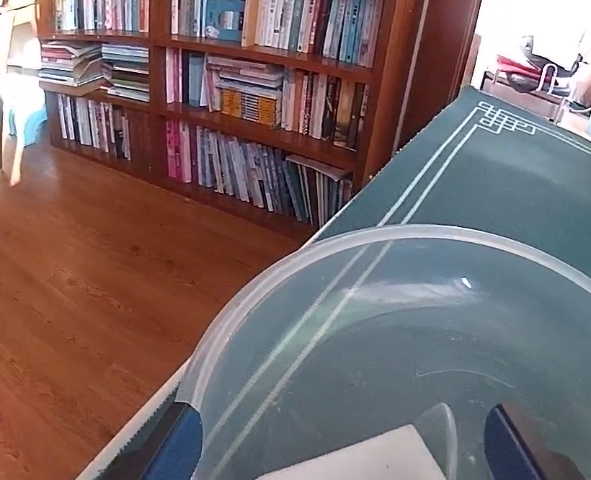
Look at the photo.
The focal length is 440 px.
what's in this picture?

a clear round container on a dark green surface with white line markings, with a wooden floor and a full bookcase behind it.

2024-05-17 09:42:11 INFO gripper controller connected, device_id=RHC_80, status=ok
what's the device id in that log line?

RHC_80

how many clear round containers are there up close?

just one

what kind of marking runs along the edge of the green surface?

it has two parallel white lines that lead to a geometric design at the corner.

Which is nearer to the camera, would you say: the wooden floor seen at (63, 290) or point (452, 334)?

point (452, 334)

